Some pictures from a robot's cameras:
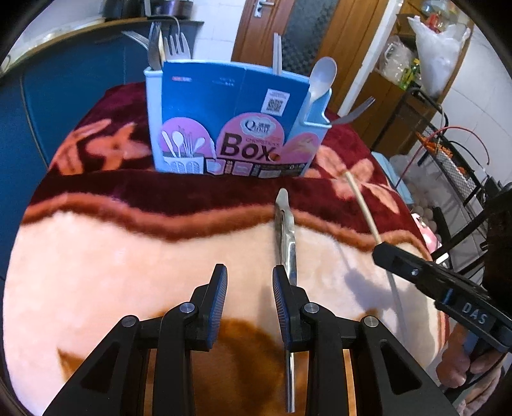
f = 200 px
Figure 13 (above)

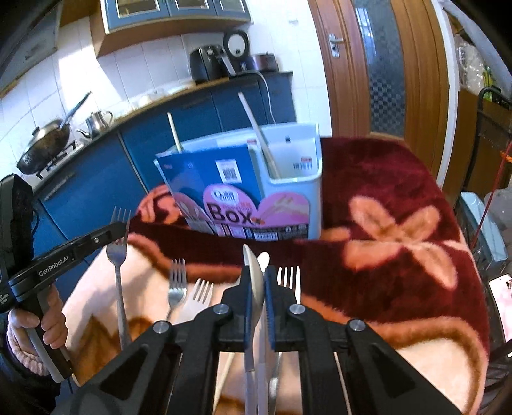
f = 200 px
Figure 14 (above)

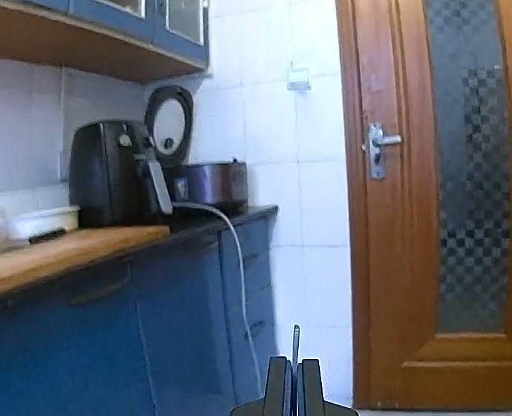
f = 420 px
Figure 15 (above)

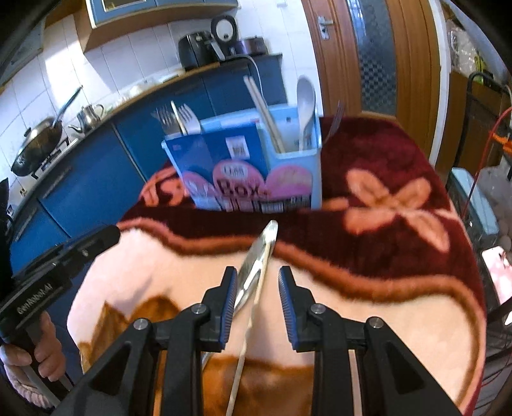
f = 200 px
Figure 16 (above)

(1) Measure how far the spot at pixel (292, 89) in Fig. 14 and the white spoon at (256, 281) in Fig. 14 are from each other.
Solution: approximately 155.8 cm
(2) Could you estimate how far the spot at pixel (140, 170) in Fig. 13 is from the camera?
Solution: approximately 18.3 cm
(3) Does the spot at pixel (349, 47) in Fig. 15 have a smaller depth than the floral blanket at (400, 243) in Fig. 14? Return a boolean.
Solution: false
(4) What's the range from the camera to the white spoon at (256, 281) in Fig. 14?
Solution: approximately 10.4 cm
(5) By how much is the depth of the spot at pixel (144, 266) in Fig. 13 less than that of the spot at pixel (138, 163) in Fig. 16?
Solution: 49.4 cm
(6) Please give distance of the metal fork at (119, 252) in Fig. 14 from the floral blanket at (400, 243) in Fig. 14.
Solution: approximately 31.3 cm
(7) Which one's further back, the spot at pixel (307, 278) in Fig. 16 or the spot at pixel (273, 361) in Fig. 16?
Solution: the spot at pixel (307, 278) in Fig. 16
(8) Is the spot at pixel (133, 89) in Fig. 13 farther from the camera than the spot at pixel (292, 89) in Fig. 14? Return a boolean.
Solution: false
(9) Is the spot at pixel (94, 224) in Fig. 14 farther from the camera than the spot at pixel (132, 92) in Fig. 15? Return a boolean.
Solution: false
